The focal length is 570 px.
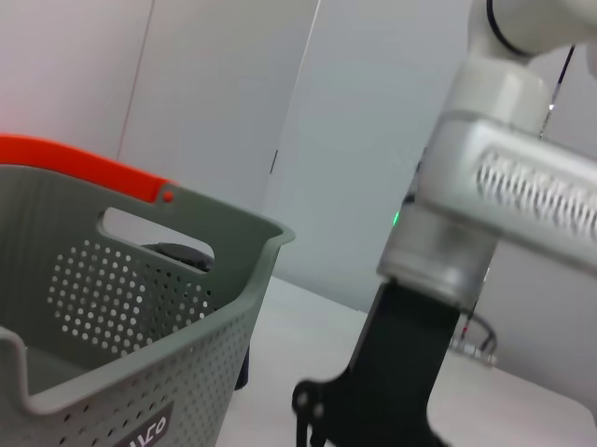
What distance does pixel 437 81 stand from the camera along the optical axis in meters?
0.88

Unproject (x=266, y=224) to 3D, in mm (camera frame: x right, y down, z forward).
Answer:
(-20, -2, 435)

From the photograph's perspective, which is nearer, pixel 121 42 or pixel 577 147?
pixel 121 42

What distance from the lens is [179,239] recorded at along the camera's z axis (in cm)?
78.8

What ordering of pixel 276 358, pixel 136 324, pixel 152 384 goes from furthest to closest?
pixel 276 358 > pixel 136 324 > pixel 152 384

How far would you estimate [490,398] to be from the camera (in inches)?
28.46

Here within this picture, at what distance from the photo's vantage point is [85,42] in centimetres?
53.6

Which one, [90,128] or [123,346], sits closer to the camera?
[123,346]

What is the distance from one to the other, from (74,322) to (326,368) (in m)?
0.29

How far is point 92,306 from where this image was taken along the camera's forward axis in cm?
49.3

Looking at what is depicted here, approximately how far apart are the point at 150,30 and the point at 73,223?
0.24 meters

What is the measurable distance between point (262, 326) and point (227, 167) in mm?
252

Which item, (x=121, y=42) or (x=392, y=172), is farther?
(x=392, y=172)

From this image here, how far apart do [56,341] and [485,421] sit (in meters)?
0.47

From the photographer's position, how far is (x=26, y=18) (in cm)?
47.3

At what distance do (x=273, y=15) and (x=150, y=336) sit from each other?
536 millimetres

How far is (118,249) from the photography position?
484mm

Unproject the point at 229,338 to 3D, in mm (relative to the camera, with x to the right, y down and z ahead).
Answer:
(-40, 70, 357)

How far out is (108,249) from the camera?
19.15 inches

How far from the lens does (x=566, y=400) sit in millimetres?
795

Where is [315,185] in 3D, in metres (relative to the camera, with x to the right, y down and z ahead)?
(0.040, -0.070, 0.958)

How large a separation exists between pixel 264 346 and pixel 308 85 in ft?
1.55

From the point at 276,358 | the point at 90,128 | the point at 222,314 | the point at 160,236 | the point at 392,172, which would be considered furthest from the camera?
the point at 392,172
